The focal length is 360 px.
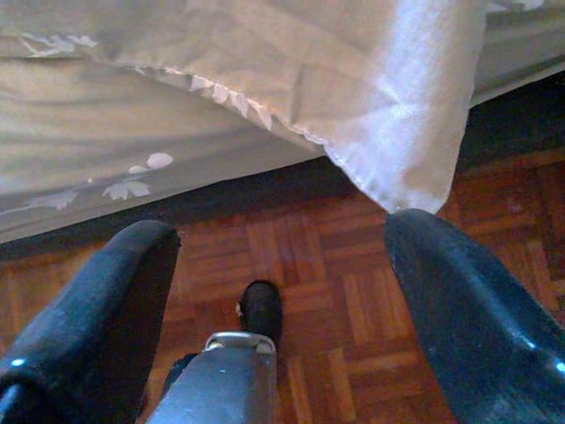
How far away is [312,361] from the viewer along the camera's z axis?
672mm

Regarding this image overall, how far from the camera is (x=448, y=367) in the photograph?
7.4 cm

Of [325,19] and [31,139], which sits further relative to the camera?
[31,139]

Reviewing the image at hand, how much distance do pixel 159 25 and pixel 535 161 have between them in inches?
29.28

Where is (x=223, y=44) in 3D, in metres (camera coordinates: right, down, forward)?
(-0.027, -0.080, 0.171)

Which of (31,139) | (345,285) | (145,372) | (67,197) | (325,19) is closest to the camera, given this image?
(145,372)

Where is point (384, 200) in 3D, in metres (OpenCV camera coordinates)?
(0.045, -0.004, 0.153)

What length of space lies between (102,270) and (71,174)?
0.910 feet

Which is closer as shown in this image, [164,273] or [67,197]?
[164,273]

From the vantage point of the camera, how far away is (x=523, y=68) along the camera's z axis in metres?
0.321

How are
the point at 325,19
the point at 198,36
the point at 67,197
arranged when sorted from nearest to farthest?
the point at 325,19
the point at 198,36
the point at 67,197

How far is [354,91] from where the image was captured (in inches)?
6.00

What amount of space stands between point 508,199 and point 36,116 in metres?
0.751

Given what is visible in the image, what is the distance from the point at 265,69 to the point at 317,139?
0.042 meters

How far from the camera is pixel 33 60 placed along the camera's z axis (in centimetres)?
22.7

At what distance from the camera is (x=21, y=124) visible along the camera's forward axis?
0.249 metres

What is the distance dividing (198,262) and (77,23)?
52.9cm

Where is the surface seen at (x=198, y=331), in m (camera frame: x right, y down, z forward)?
(-0.154, 0.228, 0.678)

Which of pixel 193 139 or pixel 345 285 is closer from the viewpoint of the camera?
pixel 193 139

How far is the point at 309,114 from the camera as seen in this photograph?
174 mm

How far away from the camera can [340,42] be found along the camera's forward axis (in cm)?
14.6

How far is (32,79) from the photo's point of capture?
234 mm
